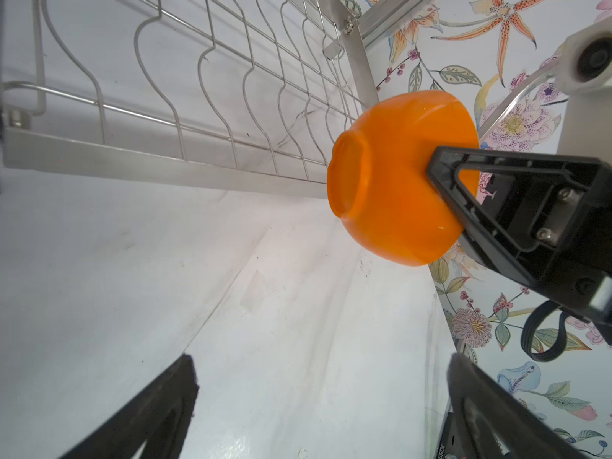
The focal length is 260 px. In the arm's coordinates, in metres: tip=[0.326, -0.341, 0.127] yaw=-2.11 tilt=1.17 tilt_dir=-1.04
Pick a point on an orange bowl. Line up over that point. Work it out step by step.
Orange bowl: pixel (391, 209)
Spot straight below the gripper: (179, 369)
Offset right in the picture ~ 0.042 m
Offset up in the picture ~ 0.075 m
Picture right, in the arm's axes = (cos(yaw), sin(yaw)) = (cos(-2.11), sin(-2.11)) = (-0.513, -0.858)
Picture up, in the arm's axes = (-sin(yaw), cos(yaw)) = (0.858, -0.513)
Move = offset right * picture right + offset up * picture up = 0.042 * (-0.513, -0.858) + 0.075 * (0.858, -0.513) = (0.043, -0.075) m
Goal = tip + move = (0.326, -0.341) + (0.043, -0.075) = (0.369, -0.416) m
Distance to move = sqrt(0.043**2 + (-0.075)**2) = 0.086 m
Already lined up (within 0.02 m)? 0.086 >= 0.02, so no
